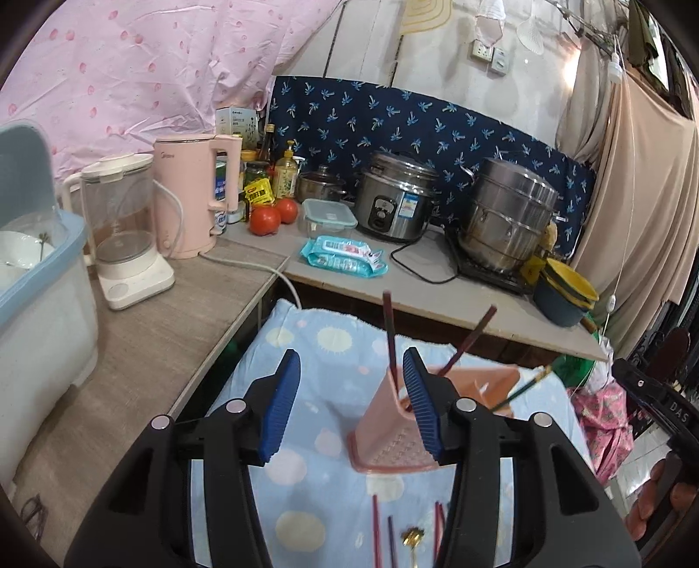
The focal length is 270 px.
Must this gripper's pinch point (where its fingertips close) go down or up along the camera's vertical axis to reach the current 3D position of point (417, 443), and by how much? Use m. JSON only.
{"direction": "down", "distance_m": 0.124}

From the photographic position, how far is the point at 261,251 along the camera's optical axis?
0.560 metres

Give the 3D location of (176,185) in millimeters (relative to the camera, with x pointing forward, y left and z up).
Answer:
(387, 314, 176)

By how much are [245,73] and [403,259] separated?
2.698 ft

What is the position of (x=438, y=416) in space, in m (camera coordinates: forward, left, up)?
(0.073, -0.027, -0.041)

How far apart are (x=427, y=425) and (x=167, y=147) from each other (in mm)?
527

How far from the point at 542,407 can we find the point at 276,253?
25.95 inches

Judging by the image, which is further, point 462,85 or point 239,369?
point 462,85

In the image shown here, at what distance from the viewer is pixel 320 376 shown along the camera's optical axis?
1.233 feet

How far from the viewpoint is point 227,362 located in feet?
1.230

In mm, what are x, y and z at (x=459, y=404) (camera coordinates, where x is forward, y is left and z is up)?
(73, -34, -38)

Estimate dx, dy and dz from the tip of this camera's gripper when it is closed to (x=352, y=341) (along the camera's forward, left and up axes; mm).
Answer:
(326, -3, -65)

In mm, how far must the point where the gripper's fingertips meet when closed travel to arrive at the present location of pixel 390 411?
115

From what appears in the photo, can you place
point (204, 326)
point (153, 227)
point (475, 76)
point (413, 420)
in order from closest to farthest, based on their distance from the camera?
point (413, 420) → point (204, 326) → point (153, 227) → point (475, 76)

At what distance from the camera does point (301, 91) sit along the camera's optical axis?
2.811ft

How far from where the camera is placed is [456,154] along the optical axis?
0.888 metres

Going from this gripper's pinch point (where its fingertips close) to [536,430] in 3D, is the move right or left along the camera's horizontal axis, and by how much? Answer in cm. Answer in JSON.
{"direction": "right", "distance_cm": 5.6}

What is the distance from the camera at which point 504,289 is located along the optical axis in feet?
2.462

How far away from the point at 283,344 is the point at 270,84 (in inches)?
39.80

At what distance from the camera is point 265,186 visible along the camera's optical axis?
796 mm

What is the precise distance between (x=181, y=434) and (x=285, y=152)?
3.032 feet

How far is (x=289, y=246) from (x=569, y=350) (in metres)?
0.837

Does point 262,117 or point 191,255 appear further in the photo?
point 262,117

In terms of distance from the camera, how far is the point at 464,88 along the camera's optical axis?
0.827m

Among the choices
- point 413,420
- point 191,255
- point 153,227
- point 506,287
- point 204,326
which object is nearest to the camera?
point 413,420

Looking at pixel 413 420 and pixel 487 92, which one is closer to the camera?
pixel 413 420

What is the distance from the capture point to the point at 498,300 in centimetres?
68.9
